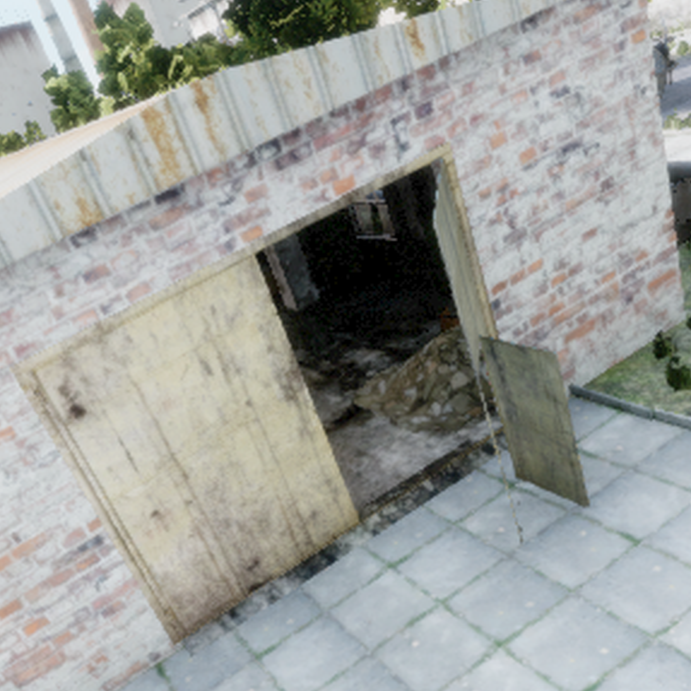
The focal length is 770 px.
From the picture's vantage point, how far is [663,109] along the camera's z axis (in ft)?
82.0

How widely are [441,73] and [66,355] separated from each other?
543cm

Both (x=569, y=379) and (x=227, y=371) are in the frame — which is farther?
(x=569, y=379)

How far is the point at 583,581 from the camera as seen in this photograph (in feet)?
26.6

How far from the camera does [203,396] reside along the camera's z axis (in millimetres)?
8755

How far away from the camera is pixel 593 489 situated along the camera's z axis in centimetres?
949

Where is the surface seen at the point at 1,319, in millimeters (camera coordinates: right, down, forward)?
(-3435, -242, 7544)

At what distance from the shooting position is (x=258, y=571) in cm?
949

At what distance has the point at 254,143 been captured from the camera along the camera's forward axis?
839 cm

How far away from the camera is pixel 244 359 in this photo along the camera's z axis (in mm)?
8957

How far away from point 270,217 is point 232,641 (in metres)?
5.02

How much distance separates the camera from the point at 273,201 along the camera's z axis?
29.1 feet

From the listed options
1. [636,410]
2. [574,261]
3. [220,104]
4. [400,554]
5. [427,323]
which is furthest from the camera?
[427,323]

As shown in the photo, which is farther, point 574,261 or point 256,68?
point 574,261

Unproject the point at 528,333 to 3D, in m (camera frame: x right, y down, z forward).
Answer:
(2.51, -0.09, 11.13)

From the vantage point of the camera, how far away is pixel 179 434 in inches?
342

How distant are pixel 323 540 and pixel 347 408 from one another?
3905 mm

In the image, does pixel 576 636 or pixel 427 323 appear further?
pixel 427 323

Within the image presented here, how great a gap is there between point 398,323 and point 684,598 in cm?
956

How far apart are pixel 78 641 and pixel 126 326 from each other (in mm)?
3737

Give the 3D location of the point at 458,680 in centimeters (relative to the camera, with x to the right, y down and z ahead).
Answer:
(113, 334, 736)

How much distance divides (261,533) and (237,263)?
332 centimetres

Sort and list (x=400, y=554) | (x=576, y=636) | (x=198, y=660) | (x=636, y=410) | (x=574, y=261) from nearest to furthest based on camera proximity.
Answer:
(x=576, y=636) → (x=198, y=660) → (x=400, y=554) → (x=636, y=410) → (x=574, y=261)
